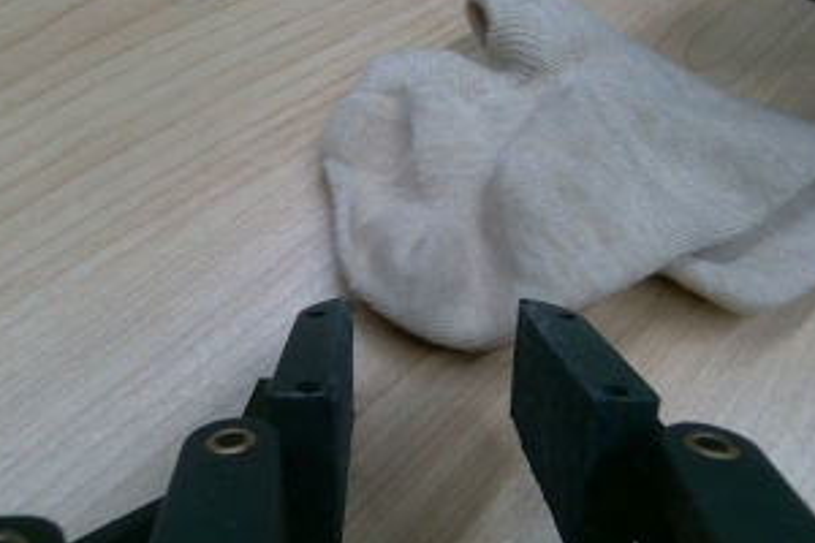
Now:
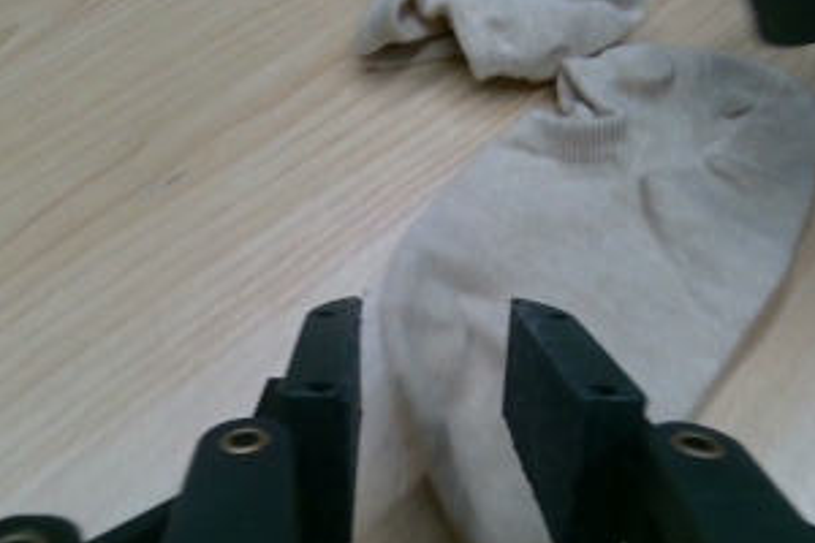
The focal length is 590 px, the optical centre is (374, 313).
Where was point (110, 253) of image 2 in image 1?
[155, 55]
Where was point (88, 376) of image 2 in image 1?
[139, 170]
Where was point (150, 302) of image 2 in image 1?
[204, 105]
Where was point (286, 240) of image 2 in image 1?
[349, 60]
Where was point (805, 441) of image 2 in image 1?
out of view
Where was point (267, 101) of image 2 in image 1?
out of view
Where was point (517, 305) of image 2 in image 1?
on the gripper
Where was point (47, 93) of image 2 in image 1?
out of view
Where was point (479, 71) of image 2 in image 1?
out of view
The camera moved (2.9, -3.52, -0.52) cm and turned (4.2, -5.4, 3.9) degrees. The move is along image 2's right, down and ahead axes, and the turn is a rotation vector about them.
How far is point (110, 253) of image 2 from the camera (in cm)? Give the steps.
Same point in image 1: (155, 55)
Lens distortion: small
Corrected for the turn = (155, 55) rotated by (-4.2, 5.4, -3.9) degrees = (207, 124)
Disparity in y = 124 - 253 = -129 px
Pixels from centre = 124 - 313 = -189 px
Depth = (focal length * move down - pixels from centre * move ahead) / disparity = (590 * (-3.52) - (-189) * (-0.52)) / (-129) = (-2076.8 - 98.28) / (-129) = -2175.08 / (-129) = 16.9 cm
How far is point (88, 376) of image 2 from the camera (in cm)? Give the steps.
Same point in image 1: (139, 170)
Lens distortion: small
Corrected for the turn = (139, 170) rotated by (-4.2, 5.4, -3.9) degrees = (197, 233)
Disparity in y = 233 - 376 = -143 px
Pixels from centre = 233 - 313 = -80 px
Depth = (focal length * move down - pixels from centre * move ahead) / disparity = (590 * (-3.52) - (-80) * (-0.52)) / (-143) = (-2076.8 - 41.6) / (-143) = -2118.4 / (-143) = 14.8 cm
